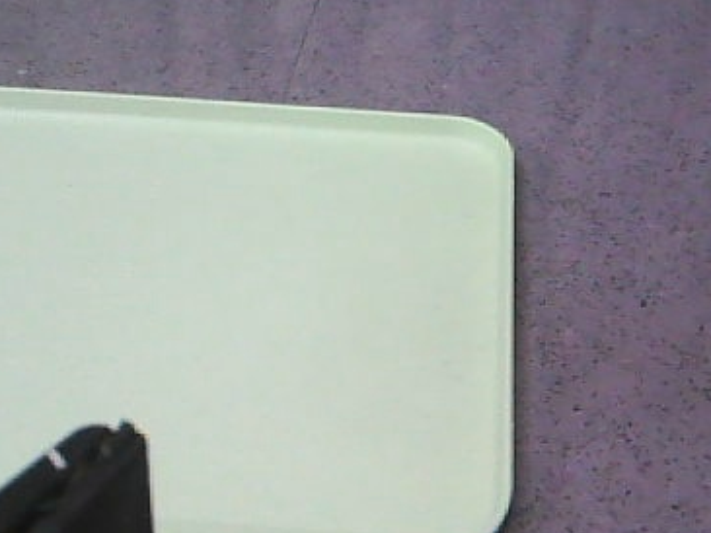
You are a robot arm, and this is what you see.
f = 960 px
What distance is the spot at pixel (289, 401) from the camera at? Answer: Around 37.6 cm
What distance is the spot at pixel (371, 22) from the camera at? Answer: Around 61.4 cm
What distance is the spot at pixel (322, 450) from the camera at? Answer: Around 35.8 cm
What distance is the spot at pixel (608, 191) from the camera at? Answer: Around 47.4 cm
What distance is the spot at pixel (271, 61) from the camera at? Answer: Around 58.0 cm
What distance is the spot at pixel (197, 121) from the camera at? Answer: Around 51.9 cm
